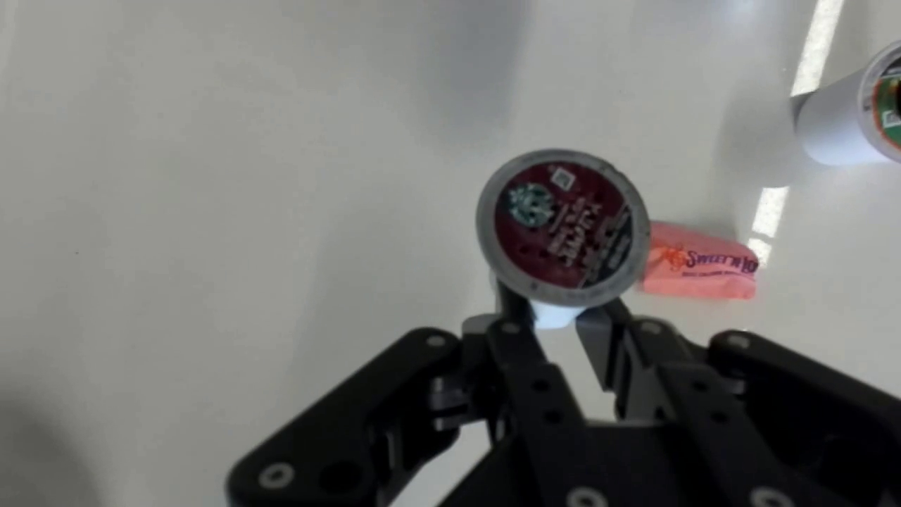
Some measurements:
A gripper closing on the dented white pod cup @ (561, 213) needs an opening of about 0.045 m.
